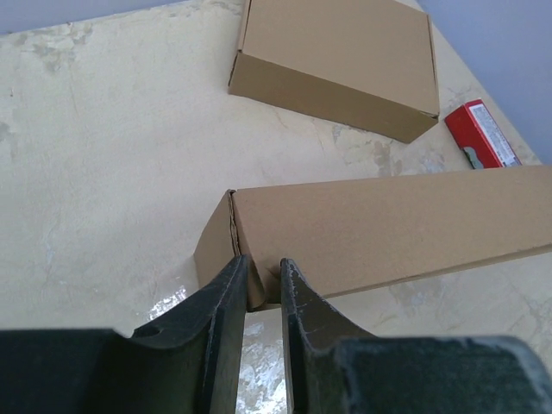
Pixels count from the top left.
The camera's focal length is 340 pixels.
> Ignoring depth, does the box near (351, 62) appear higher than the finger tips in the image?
yes
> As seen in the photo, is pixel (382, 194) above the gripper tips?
yes
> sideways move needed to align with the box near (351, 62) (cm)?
right 9.4
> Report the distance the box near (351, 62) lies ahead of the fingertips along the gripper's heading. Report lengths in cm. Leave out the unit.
31.8
